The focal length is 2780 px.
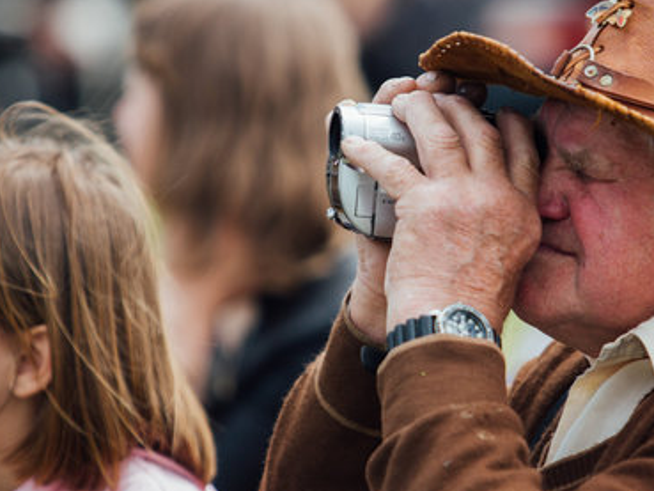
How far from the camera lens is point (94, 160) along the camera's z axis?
489 centimetres

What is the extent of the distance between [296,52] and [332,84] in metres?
0.14

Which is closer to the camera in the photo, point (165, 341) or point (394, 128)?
point (394, 128)

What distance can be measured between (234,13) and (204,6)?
95 mm

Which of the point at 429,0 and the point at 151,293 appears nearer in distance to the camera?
the point at 151,293

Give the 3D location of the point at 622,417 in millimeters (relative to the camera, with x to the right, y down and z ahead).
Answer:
(402, 233, 3764)

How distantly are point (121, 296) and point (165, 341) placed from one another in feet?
0.54

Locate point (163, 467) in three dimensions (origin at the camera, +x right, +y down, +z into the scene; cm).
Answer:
(-28, 37, 470)

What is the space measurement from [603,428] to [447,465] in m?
0.56

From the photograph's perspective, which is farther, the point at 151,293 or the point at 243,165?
the point at 243,165

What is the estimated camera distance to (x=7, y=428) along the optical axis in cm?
468

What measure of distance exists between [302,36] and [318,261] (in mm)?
584

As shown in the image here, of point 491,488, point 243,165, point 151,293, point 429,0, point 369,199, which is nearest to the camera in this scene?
point 491,488

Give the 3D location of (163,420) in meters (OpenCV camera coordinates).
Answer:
(-0.28, 0.30, 4.74)

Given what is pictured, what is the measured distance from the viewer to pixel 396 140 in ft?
12.7

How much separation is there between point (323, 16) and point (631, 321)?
3.32m

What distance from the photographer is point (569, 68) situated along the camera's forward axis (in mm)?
3772

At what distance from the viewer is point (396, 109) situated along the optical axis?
3937 millimetres

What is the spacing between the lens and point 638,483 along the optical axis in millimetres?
3324

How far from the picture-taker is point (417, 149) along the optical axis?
3.84m

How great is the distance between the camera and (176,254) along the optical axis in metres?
6.90

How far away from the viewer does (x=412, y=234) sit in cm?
367

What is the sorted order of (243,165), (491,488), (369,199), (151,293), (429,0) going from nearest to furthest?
(491,488), (369,199), (151,293), (243,165), (429,0)
